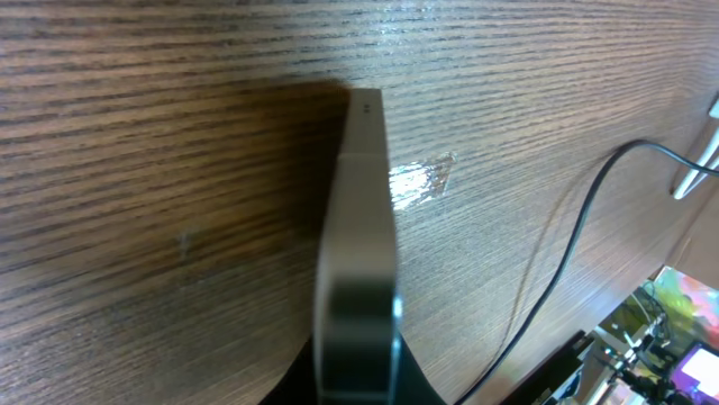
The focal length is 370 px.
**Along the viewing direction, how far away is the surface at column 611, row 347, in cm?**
172.8

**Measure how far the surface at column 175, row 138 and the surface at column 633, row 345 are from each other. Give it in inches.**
90.4

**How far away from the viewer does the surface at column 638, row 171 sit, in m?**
0.279

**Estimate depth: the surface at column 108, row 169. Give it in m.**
0.067

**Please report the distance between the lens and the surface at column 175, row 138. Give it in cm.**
7.1

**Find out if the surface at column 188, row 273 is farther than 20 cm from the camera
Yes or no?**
no

